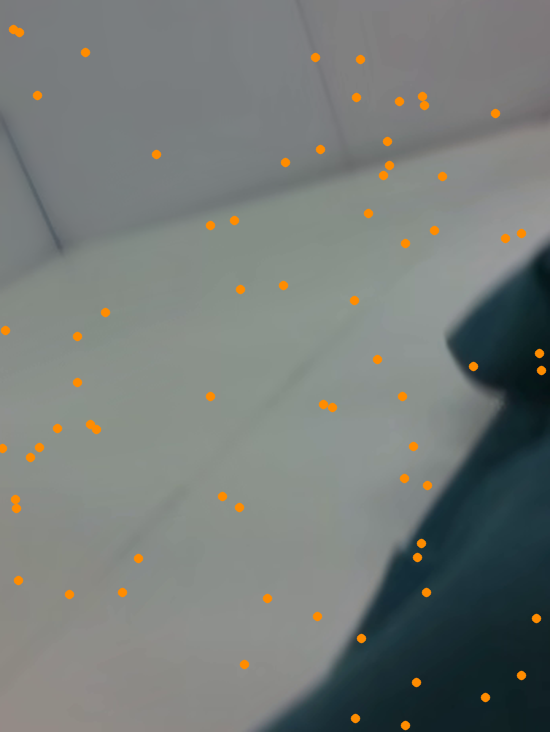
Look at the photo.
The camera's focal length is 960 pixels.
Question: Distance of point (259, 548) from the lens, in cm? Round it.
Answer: 33 centimeters

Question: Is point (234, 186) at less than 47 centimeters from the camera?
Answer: no

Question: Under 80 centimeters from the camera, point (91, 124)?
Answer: no

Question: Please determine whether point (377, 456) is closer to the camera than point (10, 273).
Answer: yes

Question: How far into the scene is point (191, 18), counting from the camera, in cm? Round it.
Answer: 95 centimeters

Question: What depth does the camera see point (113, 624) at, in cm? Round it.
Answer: 32 centimeters

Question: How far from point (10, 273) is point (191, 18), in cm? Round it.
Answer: 34 centimeters

